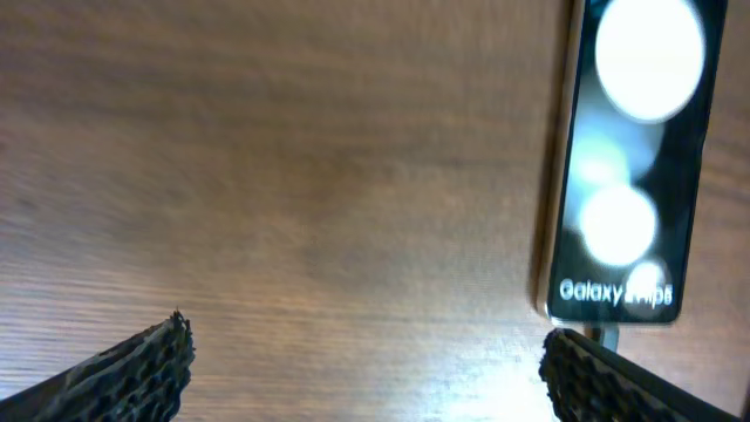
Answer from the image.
(1) For alignment with the phone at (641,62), is a left correction of the hand required?
Solution: No.
(2) How much more forward travel do the fingers need to be level with the phone? Round it.
Solution: Approx. 10 cm.
